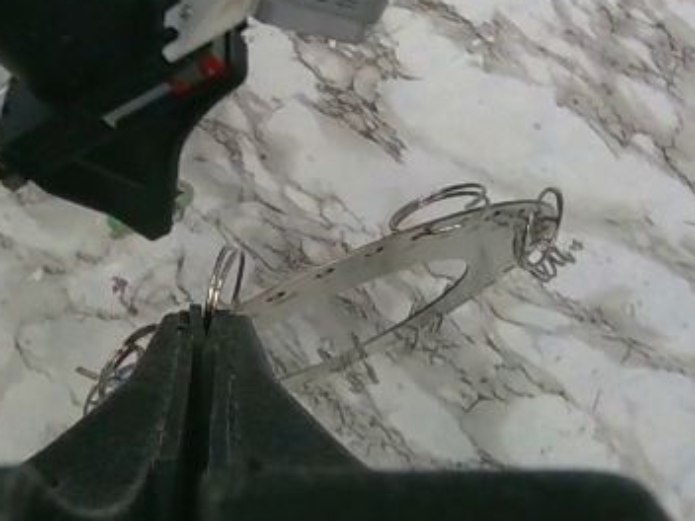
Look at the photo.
Measure the straight-line distance from the spot at (482, 322) to the spot at (553, 251). (in cm) A rough figure will do. Digits only.
6

How far is the spot at (46, 291) from where the picture was taken, in cm? A rough figure will do. Digits only.
40

If I'm looking through this camera, how far away is the spot at (472, 38), in cm? A rough figure will do. Digits only.
48

Say how far the spot at (281, 241) is from the spot at (472, 38). (in cm) A rough figure will do. Digits only.
18

Depth to the spot at (674, 318), please. (in cm) A rough figure will do. Digits only.
42

Estimate, in the real 3D scene, the distance from the spot at (46, 291) to the spot at (674, 318). (in cm) A rough figure will do. Digits only.
33

What's the depth to the spot at (482, 322), in cm? A rough figure will do. Digits only.
41

